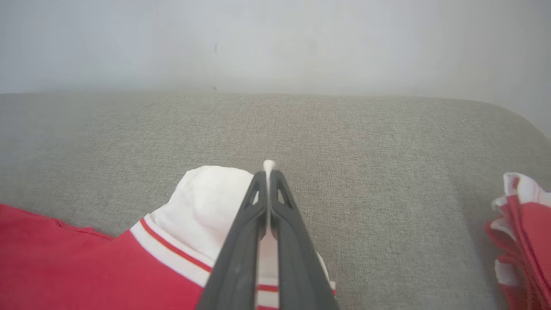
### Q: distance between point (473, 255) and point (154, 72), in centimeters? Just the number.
57.6

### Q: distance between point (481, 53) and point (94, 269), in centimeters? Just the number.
59.8

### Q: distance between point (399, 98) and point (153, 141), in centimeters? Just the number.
32.9

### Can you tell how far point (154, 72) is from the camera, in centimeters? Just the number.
44.6

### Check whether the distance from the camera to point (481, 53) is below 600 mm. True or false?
true

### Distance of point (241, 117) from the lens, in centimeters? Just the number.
26.8

